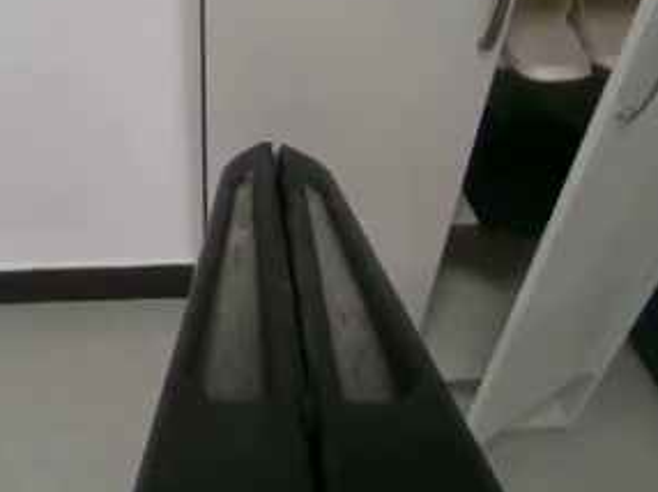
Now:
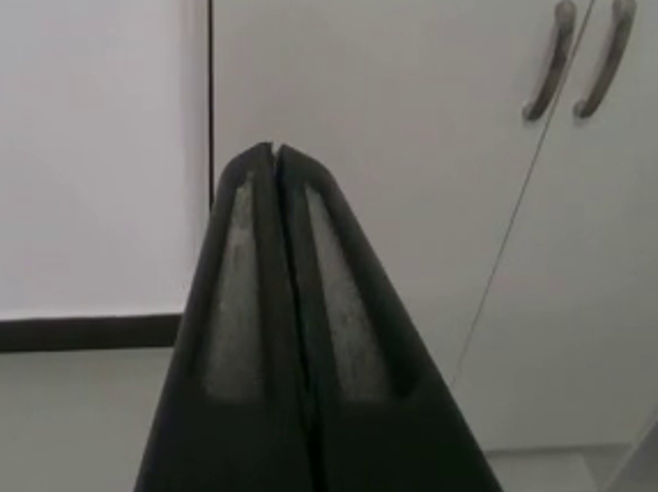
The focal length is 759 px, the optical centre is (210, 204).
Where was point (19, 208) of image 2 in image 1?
[29, 159]
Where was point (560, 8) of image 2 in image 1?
out of view
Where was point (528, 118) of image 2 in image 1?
[481, 49]
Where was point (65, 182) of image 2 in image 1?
[72, 134]
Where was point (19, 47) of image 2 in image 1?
[31, 4]
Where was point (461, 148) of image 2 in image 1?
[424, 76]
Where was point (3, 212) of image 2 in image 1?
[14, 164]
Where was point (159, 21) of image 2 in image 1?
out of view
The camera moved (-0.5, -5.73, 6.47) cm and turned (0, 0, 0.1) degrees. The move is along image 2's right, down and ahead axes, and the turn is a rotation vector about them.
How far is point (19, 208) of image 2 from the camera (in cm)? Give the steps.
Same point in image 1: (29, 159)
Lens distortion: small
Without the rotation = (29, 159) rotated by (0, 0, -0.1) degrees = (29, 159)
Parallax in y = 159 - 208 = -49 px
Pixels from centre = 159 - 204 = -45 px
Depth = (focal length * move down - pixels from centre * move ahead) / parallax = (759 * (-5.73) - (-45) * 6.47) / (-49) = (-4349.07 - (-291.15)) / (-49) = -4057.92 / (-49) = 82.8 cm
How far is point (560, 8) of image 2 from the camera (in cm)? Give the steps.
Same point in image 1: out of view, so can't triangulate
Depth by eye ≈ 41.6 cm
